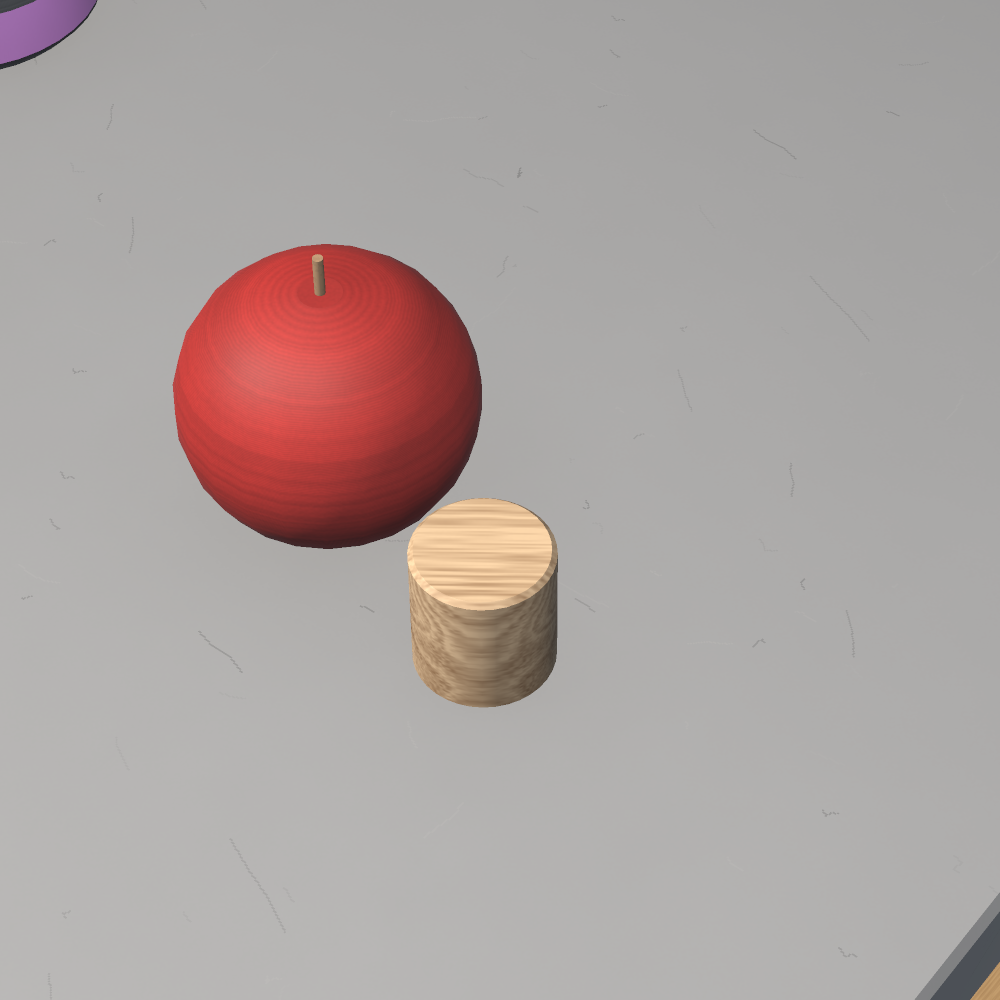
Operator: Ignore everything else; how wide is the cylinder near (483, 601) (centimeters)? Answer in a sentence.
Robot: It's about 3.2 cm across.
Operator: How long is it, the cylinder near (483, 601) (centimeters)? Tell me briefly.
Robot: Somewhere around 4.6 cm.
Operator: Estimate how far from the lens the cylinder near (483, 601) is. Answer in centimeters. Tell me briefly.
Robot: Depth: 60.3 cm.
